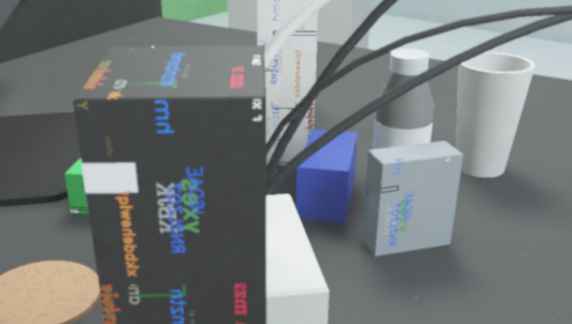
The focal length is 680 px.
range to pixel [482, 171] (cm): 67.4
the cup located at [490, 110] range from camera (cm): 64.2
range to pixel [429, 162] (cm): 52.0
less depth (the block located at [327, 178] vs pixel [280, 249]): pixel [280, 249]
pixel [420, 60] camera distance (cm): 55.4
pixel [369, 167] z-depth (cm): 53.2
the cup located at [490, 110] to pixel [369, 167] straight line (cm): 17.2
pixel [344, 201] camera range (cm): 58.2
